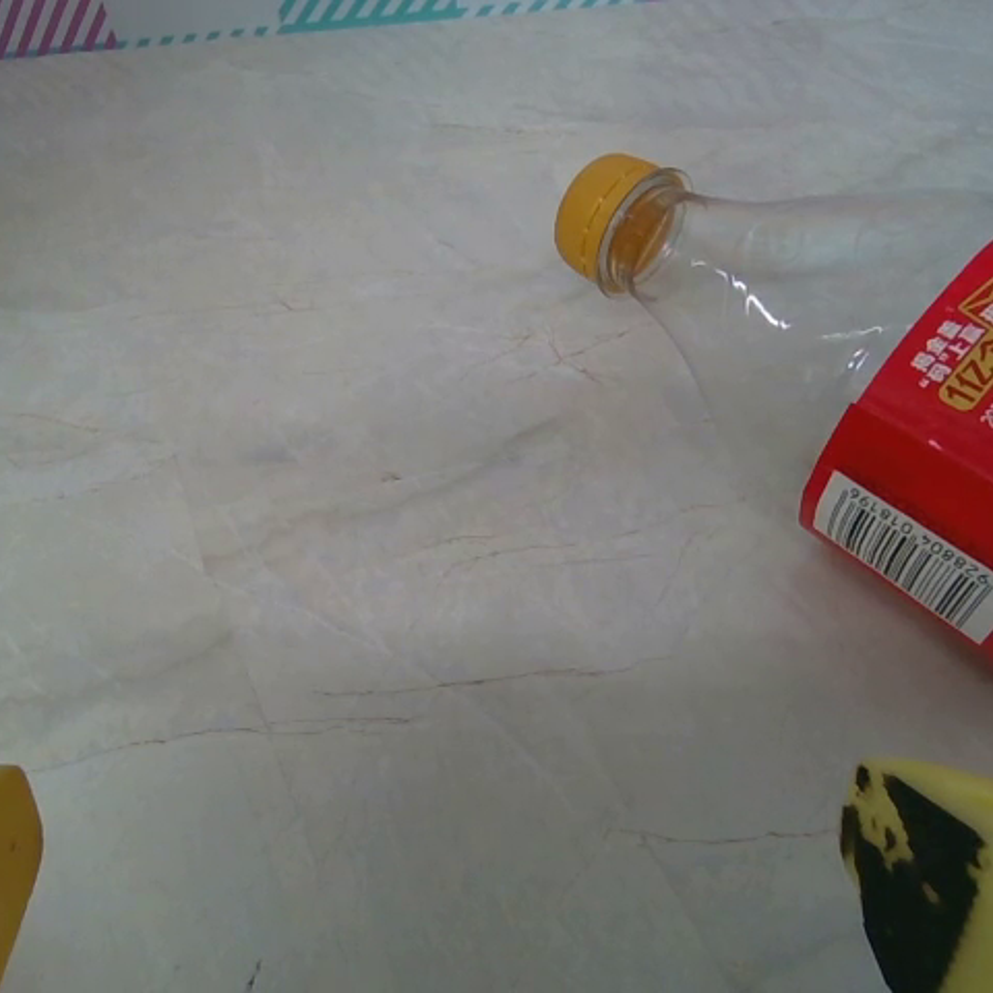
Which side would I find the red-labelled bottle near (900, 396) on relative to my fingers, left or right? right
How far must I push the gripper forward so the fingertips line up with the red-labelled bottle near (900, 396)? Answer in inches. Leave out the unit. 2.2
